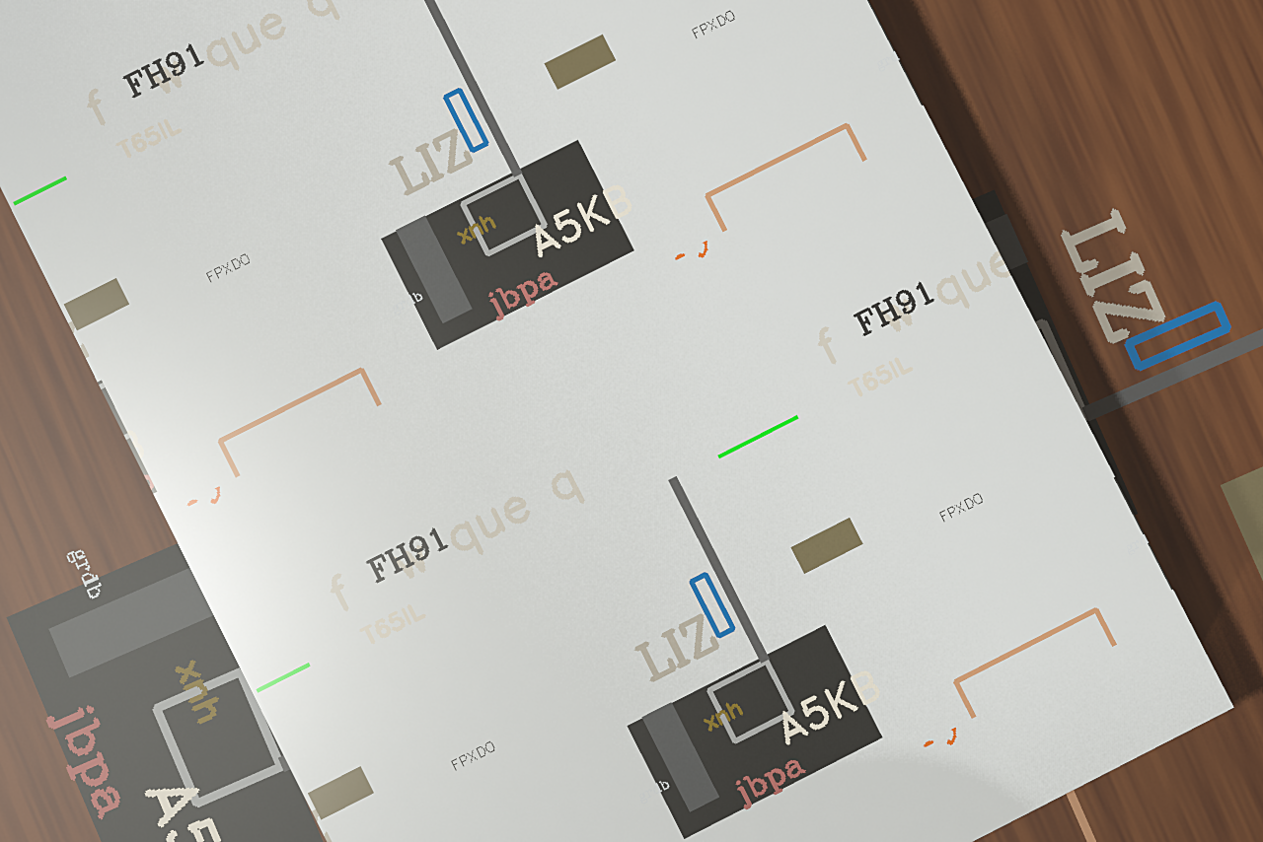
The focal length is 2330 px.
The estimated depth of point column 795, row 187 from the camera is 43.5 centimetres.
In camera coordinates, point column 45, row 508 has a depth of 46.4 centimetres.
The estimated depth of point column 496, row 367 from the camera is 43.3 centimetres.
Point column 461, row 269 appears at a camera distance of 43.4 centimetres.
From the lens, point column 919, row 642 is about 43.1 centimetres away.
The estimated depth of point column 270, row 168 from the camera is 43.4 centimetres.
Seen from the camera, point column 841, row 799 lies at a depth of 43.0 centimetres.
